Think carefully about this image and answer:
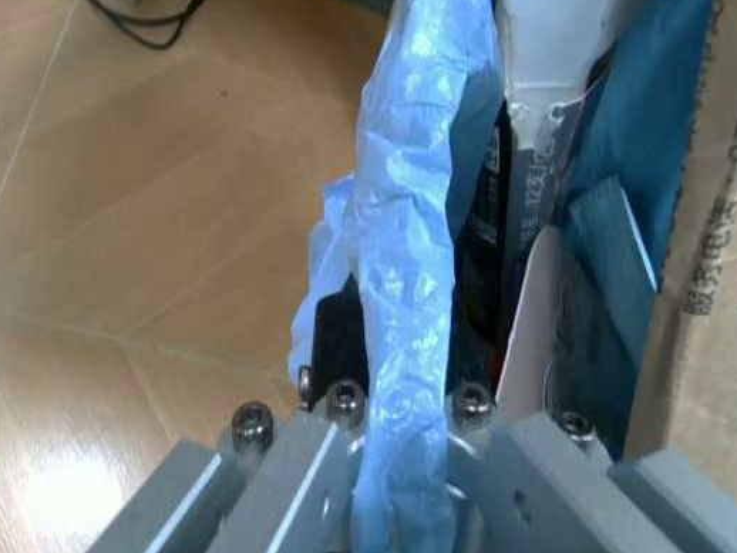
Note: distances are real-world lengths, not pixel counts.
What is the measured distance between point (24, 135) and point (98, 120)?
3.83 inches

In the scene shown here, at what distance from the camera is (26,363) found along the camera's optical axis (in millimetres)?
540

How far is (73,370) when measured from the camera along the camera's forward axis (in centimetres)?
55.4

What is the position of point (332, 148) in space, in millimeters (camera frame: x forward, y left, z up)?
(780, 63, 162)

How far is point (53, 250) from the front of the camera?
59.0 centimetres

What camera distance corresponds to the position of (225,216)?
68.1 centimetres

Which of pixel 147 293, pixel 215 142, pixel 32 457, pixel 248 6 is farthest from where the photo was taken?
pixel 248 6

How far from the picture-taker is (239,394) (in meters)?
0.610

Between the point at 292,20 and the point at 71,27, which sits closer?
the point at 71,27

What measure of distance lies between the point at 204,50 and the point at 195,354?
1.310 feet

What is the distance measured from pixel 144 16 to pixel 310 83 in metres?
0.287

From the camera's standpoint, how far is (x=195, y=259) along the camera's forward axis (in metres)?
0.647

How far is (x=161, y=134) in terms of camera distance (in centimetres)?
69.1

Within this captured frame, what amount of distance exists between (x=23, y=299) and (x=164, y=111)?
0.286 metres

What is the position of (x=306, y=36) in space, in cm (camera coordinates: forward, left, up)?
(84.6, 11.5, 33.2)

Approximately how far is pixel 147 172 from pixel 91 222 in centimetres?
9.5

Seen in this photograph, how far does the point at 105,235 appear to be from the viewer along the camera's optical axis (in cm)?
61.8

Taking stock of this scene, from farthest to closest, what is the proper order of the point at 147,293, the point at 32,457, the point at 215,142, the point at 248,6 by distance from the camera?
the point at 248,6, the point at 215,142, the point at 147,293, the point at 32,457

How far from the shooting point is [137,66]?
715mm

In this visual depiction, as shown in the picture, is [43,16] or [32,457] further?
[43,16]

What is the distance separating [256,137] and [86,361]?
356 millimetres

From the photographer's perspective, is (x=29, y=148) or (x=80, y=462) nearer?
(x=80, y=462)

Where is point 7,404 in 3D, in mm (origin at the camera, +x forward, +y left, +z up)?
(521, 430, -114)
